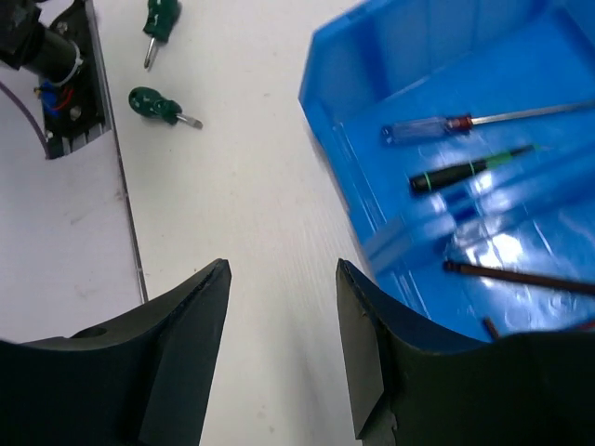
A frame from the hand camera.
How far laterally do the gripper fingers have to travel to be aligned with the stubby green-handled screwdriver at pixel (145, 99)? A rough figure will do. Answer: 169 mm to the left, roughly.
Q: how far are the fingertips from the blue bin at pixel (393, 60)? A rough figure will do. Answer: It's 221 mm.
Along the approach direction, how far is the stubby green-handled screwdriver at pixel (145, 99) past the fingertips? A rough figure will do. Answer: 291 mm or so.
